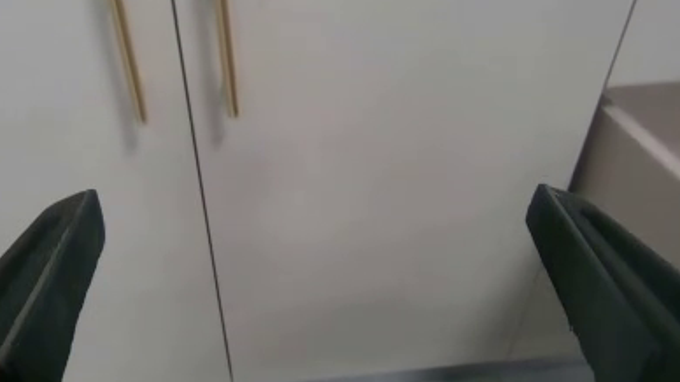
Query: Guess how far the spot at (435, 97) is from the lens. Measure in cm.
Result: 56.4 cm
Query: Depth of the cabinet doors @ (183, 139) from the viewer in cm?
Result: 53.0 cm
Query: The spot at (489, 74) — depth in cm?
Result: 56.3 cm
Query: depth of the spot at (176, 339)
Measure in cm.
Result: 69.4 cm
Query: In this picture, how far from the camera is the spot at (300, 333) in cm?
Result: 73.5 cm
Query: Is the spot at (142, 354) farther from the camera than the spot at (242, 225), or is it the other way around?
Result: the spot at (142, 354)
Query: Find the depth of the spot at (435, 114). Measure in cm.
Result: 57.7 cm
